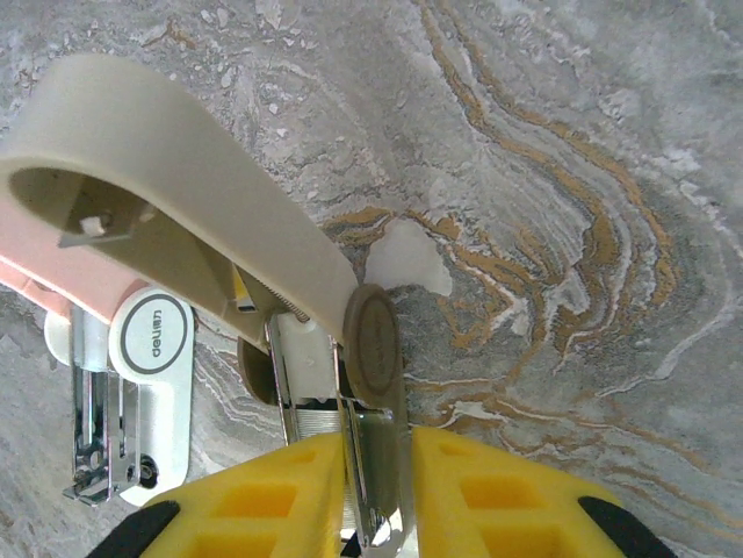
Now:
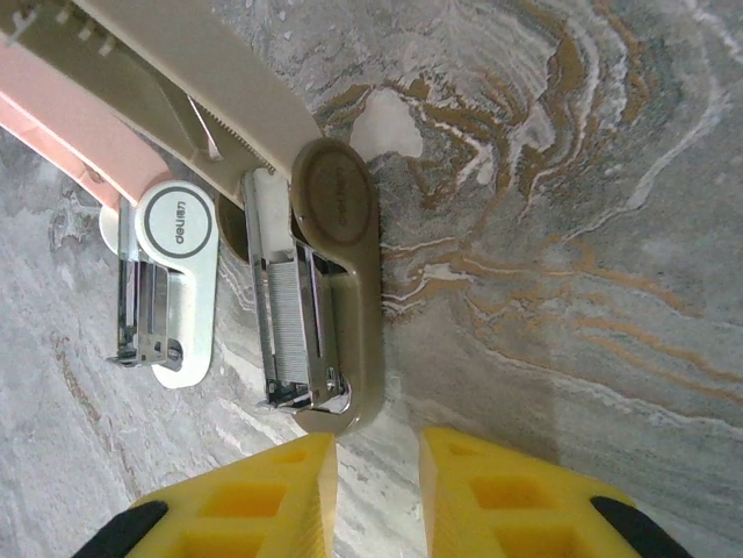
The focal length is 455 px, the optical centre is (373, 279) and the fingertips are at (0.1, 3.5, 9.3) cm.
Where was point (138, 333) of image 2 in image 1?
[105, 457]
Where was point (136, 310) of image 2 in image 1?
[100, 431]
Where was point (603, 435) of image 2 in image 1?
out of view
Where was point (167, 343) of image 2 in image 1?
[139, 462]
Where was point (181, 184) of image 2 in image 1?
[156, 289]
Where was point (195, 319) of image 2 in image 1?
[172, 432]
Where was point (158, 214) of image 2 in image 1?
[134, 329]
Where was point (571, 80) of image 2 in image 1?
[606, 256]
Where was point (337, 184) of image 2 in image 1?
[375, 332]
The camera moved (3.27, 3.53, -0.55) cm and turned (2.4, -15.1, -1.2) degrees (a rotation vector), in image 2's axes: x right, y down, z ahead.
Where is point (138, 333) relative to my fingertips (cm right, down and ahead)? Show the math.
In image 1: (105, 457)
Lens distortion: small
With the camera's turn undone = (105, 457) rotated by (-2.4, 15.1, 1.2) degrees = (241, 455)
Disparity in y = 455 - 333 = 122 px
Pixels from centre = 455 - 279 = 176 px
Depth = (focal length * move down - pixels from centre * move ahead) / disparity = (455 * 3.53 - 176 * (-0.55)) / 122 = (1606.15 - (-96.8)) / 122 = 1702.95 / 122 = 14.0 cm
Right of the camera = (x - centre x) * depth / focal length = (138 - 373) * 14.0 / 455 = -7.2 cm
Down from the camera = (y - centre y) * depth / focal length = (333 - 279) * 14.0 / 455 = 1.7 cm
Offset = (right, down, depth) - fingertips = (-7.2, 1.7, 14.0) - (0.1, 3.5, 9.3) = (-7.3, -1.8, 4.7) cm
Between the fingers? no
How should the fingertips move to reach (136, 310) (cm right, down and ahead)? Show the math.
In image 1: (100, 431)
Lens distortion: small
With the camera's turn undone = (100, 431) rotated by (-2.4, 15.1, 1.2) degrees = (238, 430)
Disparity in y = 430 - 310 = 120 px
Pixels from centre = 430 - 279 = 151 px
Depth = (focal length * move down - pixels from centre * move ahead) / disparity = (455 * 3.53 - 151 * (-0.55)) / 120 = (1606.15 - (-83.05)) / 120 = 1689.2 / 120 = 14.1 cm
Right of the camera = (x - centre x) * depth / focal length = (136 - 373) * 14.1 / 455 = -7.3 cm
Down from the camera = (y - centre y) * depth / focal length = (310 - 279) * 14.1 / 455 = 1.0 cm
Offset = (right, down, depth) - fingertips = (-7.3, 1.0, 14.1) - (0.1, 3.5, 9.3) = (-7.4, -2.5, 4.8) cm
Between the fingers? no
